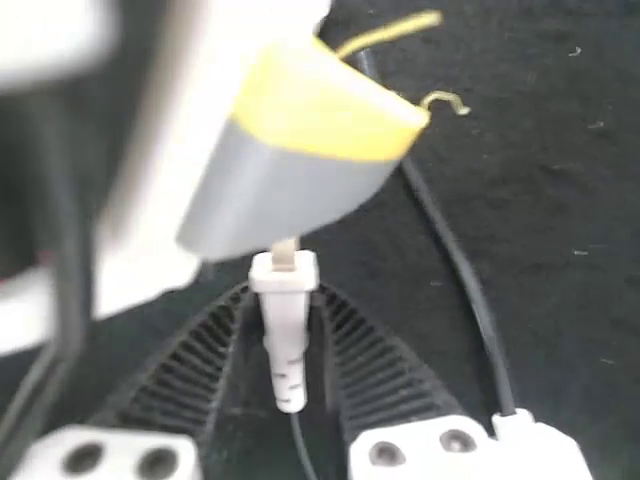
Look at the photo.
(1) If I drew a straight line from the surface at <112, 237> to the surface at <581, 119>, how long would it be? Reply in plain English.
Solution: 0.170 meters or so.
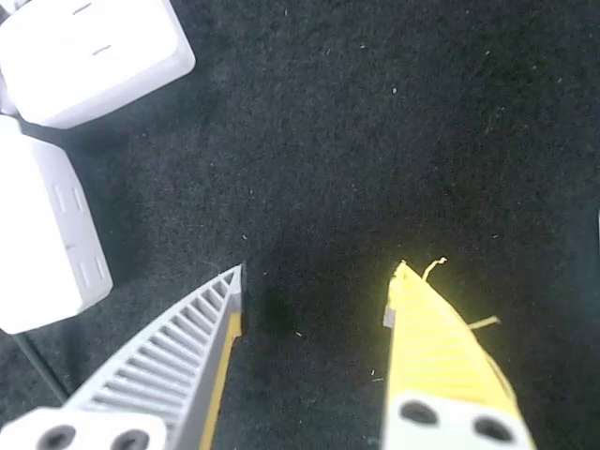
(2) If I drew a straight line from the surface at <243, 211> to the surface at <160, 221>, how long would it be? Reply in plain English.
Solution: 0.027 meters or so.
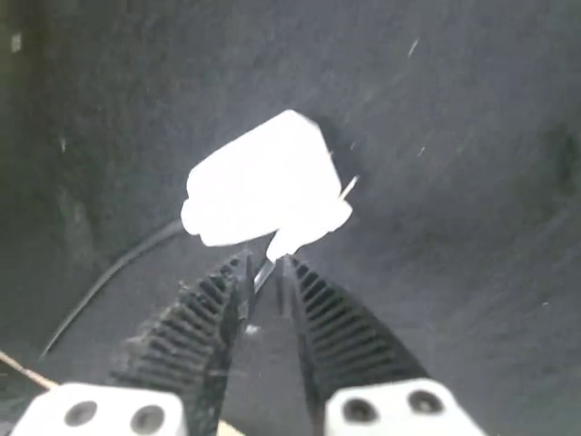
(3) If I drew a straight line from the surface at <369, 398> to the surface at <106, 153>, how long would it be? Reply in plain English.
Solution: 0.130 meters or so.
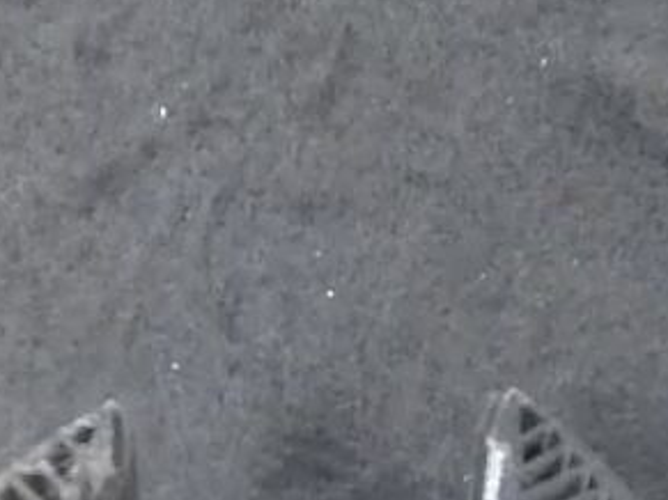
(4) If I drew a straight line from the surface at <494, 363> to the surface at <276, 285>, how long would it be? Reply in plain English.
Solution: 0.034 meters or so.
